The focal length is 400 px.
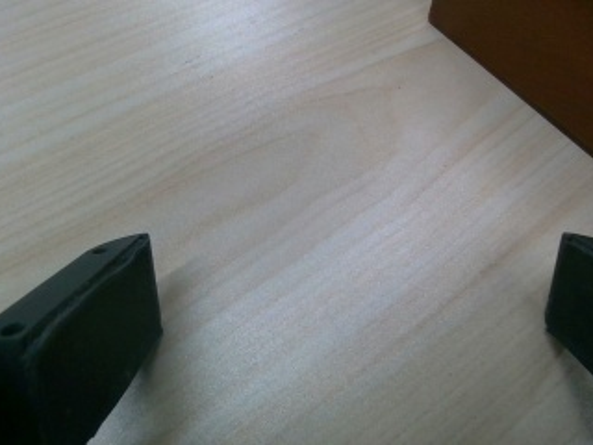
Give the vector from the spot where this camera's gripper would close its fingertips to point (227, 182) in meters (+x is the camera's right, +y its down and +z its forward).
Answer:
(-0.035, -0.018, 0.006)

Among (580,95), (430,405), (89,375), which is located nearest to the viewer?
(89,375)

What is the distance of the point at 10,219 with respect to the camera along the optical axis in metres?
0.114

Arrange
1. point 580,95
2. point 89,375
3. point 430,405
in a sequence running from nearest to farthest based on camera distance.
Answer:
point 89,375, point 430,405, point 580,95

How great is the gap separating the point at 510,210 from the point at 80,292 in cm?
10.8

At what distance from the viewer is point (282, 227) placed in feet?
0.367

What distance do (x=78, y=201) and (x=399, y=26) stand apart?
12.4cm

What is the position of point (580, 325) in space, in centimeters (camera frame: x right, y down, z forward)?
(5.7, 2.1, 7.8)

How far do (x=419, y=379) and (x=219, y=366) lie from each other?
0.048m

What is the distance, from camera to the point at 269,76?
0.137m

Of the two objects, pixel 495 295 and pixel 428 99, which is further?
pixel 428 99

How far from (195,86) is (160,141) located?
0.024 metres

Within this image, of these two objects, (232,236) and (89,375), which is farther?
(232,236)

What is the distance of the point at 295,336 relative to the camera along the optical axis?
0.324 ft

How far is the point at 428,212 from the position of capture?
113mm

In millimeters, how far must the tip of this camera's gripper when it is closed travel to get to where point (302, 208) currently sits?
16

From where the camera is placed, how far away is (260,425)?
0.297ft

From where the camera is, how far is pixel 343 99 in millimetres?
132

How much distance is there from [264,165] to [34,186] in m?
0.067

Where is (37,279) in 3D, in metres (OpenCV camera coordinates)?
(-0.067, 0.015, 0.106)

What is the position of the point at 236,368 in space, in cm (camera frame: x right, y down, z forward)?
(-1.4, 3.5, 9.6)

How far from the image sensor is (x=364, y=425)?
0.090 meters

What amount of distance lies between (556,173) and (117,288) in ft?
0.403

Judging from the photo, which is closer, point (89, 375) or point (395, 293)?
point (89, 375)

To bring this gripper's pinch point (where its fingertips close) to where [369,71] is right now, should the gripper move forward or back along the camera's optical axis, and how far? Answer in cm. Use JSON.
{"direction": "forward", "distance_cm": 2.5}

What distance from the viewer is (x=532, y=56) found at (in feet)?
0.397

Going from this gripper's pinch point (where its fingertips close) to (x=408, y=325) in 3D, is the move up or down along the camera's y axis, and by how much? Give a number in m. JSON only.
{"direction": "down", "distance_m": 0.019}
